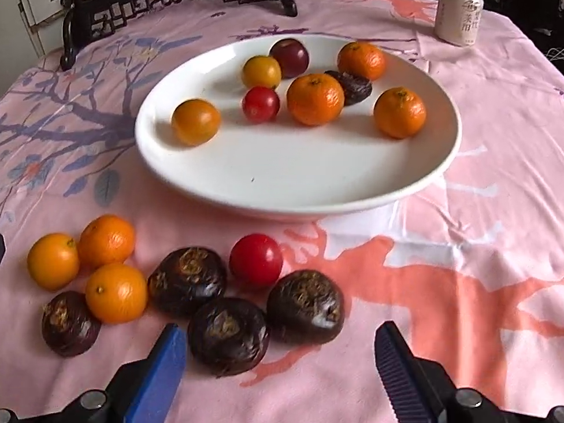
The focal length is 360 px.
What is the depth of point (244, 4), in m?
0.526
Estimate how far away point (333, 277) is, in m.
0.203
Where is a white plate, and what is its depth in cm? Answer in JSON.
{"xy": [288, 184], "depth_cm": 24.1}
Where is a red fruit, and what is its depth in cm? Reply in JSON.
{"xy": [256, 259], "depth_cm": 18.4}
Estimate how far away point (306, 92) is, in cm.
25.6
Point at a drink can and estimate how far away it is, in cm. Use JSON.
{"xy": [459, 11], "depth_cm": 36.5}
